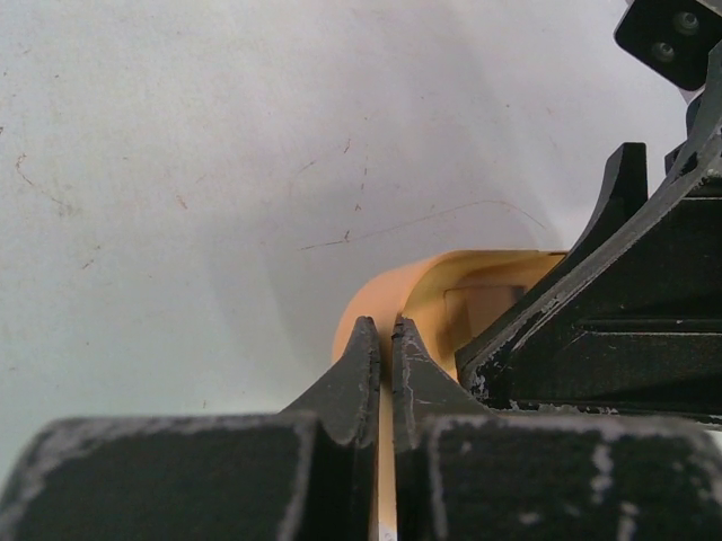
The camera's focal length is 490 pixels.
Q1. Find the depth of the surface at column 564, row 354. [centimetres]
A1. 11.9 cm

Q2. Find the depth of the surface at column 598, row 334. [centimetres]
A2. 11.8 cm

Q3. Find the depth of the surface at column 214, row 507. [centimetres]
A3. 3.1 cm

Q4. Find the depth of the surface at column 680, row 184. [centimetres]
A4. 11.3 cm

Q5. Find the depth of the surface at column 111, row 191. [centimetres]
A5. 25.1 cm

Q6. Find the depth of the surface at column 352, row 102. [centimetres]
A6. 31.6 cm

